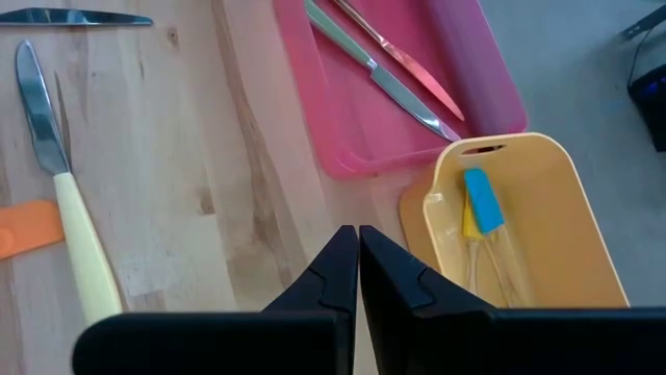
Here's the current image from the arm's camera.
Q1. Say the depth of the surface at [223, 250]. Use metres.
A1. 0.246

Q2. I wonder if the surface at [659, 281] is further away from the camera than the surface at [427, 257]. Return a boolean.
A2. true

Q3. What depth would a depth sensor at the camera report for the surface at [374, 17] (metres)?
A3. 0.362

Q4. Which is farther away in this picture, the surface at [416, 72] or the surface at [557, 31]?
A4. surface at [557, 31]

